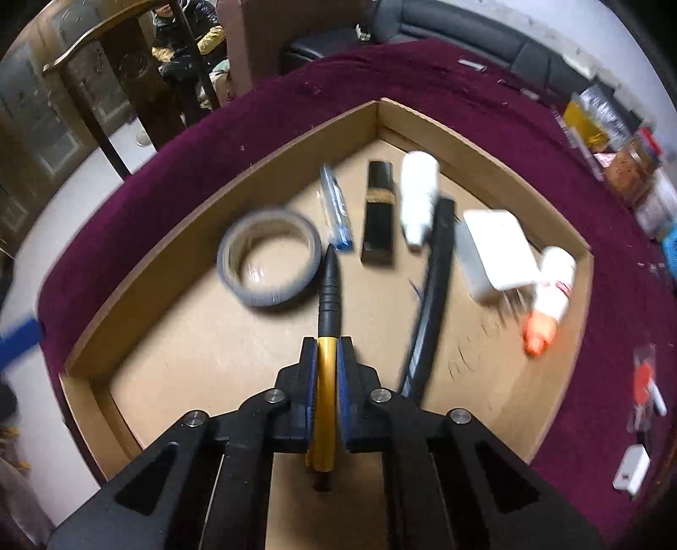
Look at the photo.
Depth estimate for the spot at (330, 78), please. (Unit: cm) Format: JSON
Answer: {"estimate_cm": 24.0}
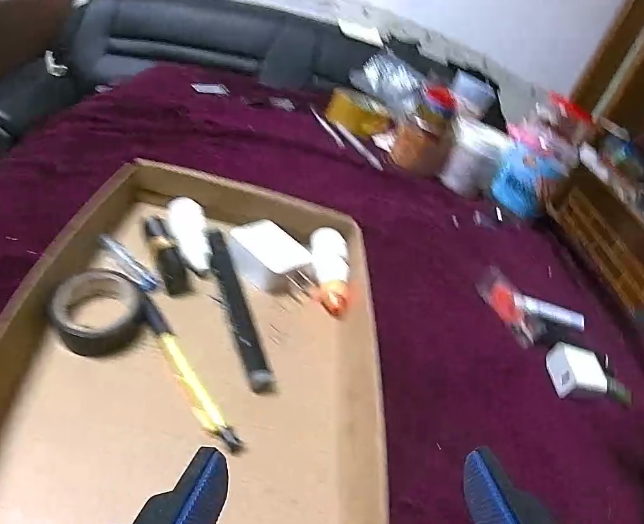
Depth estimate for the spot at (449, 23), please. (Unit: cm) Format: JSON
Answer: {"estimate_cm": 155.6}
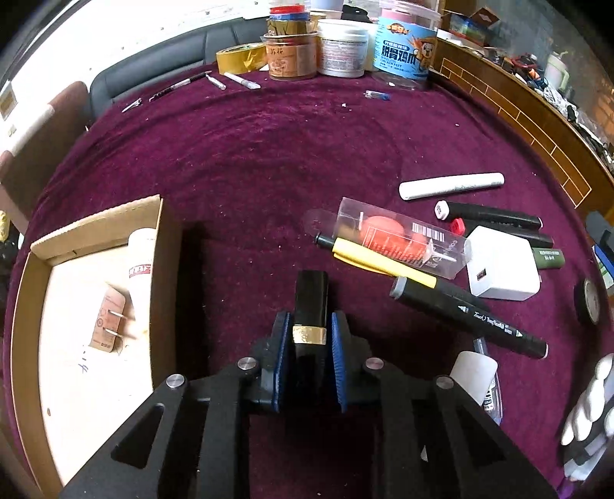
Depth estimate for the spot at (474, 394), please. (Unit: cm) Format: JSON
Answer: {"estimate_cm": 8.3}
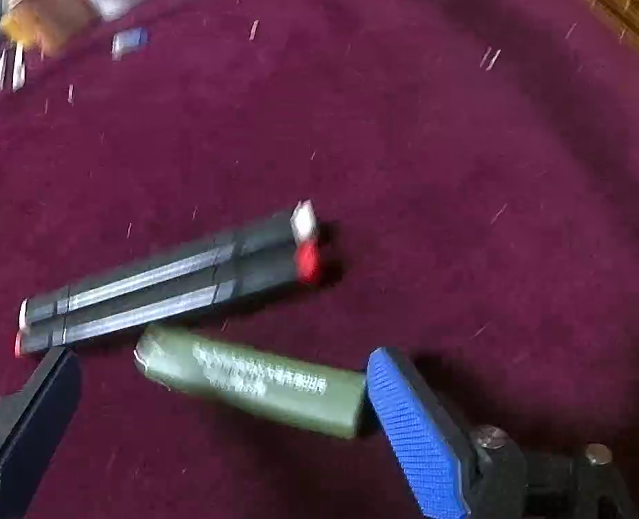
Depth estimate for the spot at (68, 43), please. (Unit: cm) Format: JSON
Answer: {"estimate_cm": 33.6}
